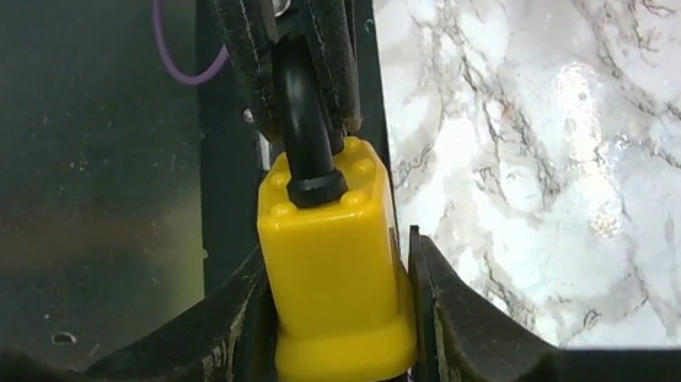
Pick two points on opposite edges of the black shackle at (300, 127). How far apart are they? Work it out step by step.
True size ≈ 2.9 cm
Edge pixels: (277, 44), (322, 205)
Size in pixels = √((322 - 277)² + (205 - 44)²) = 167 px
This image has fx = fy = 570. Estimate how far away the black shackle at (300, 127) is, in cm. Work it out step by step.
Depth = focal length × true size / size in pixels = 570 × 2.9 / 167 = 9.9 cm
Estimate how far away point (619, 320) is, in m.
0.370
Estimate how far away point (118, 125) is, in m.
0.509
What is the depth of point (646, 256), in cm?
37.4
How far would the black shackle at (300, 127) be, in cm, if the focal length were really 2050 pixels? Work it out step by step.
Depth = focal length × true size / size in pixels = 2050 × 2.9 / 167 = 35.6 cm
